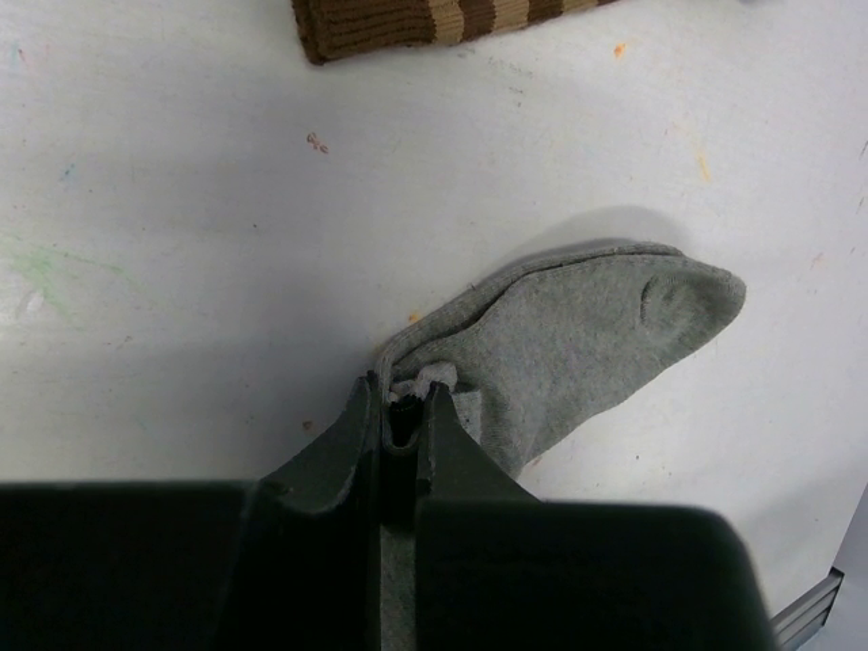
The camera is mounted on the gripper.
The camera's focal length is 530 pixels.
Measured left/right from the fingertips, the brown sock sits 0.6 inches to the left.
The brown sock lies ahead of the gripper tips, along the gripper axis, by 1.3 inches.
